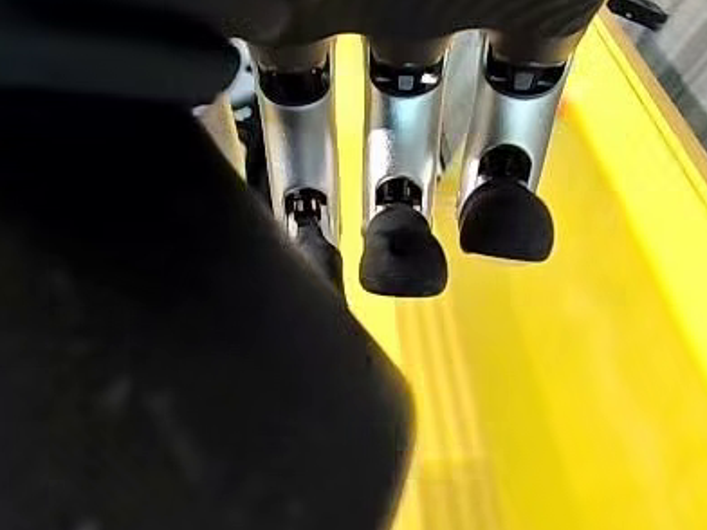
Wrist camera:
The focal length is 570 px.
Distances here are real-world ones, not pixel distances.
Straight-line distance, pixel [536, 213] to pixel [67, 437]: 11.7 cm.
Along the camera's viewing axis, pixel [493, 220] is 13.6 cm out.
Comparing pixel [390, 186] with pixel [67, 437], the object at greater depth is pixel [390, 186].
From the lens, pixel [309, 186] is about 15.2 cm away.
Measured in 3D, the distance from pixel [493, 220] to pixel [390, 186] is 3.0 cm.
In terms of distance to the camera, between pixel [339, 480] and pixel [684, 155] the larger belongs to pixel [684, 155].
